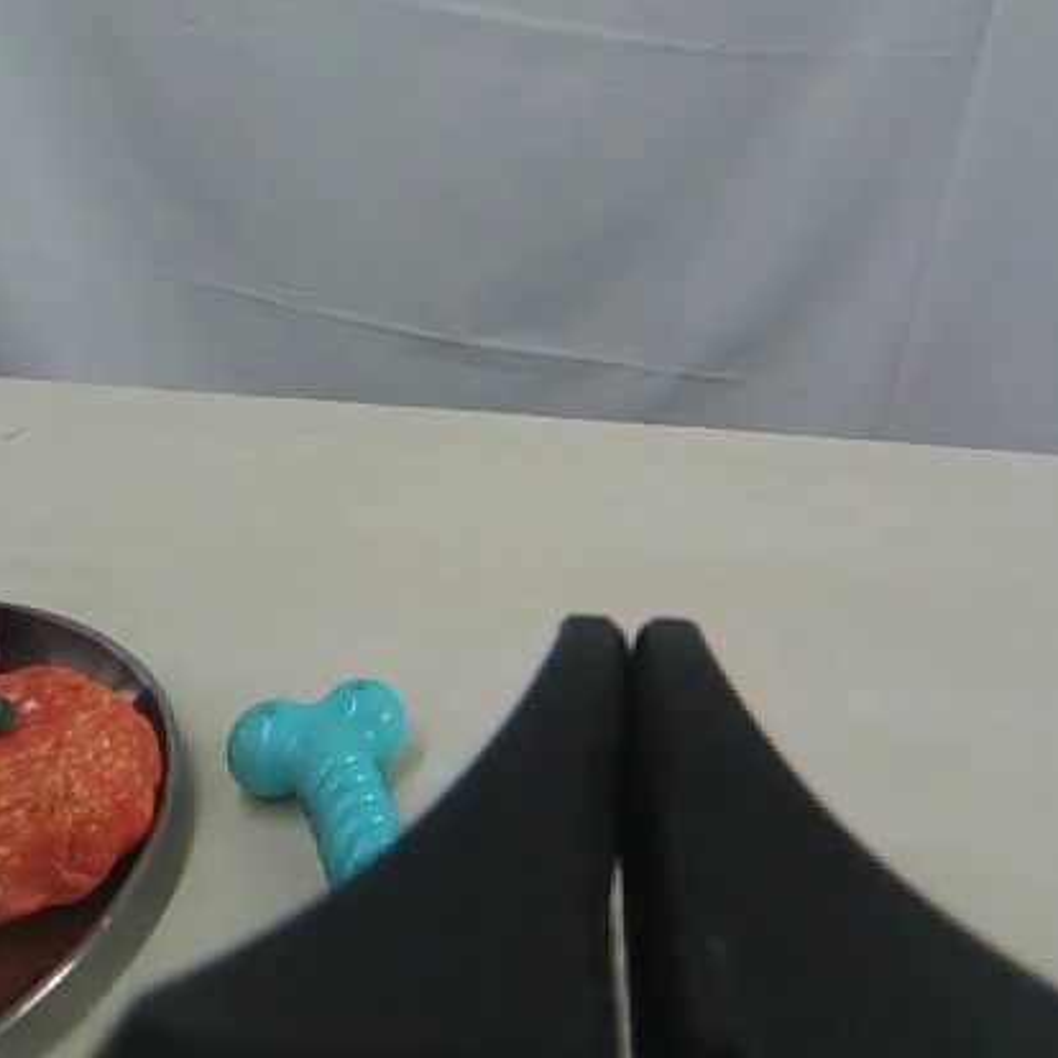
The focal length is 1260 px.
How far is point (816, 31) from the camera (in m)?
0.979
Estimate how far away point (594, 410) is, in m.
1.159
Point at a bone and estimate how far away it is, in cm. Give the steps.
Location: (320, 762)
Edge pixels: (295, 798), (403, 699)
Size in pixels = √((403 − 295)² + (798 − 699)²) = 147 px
True size ≈ 5.2 cm
Depth = focal length × true size / size in pixels = 1260 × 5.2 / 147 = 44.6 cm
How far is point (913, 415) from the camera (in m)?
1.108
